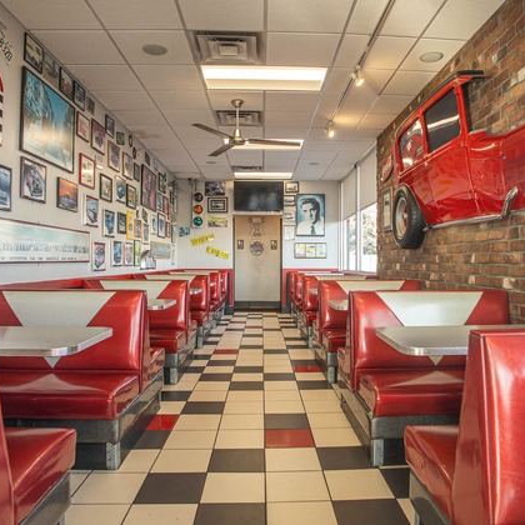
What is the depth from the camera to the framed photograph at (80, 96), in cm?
444.5
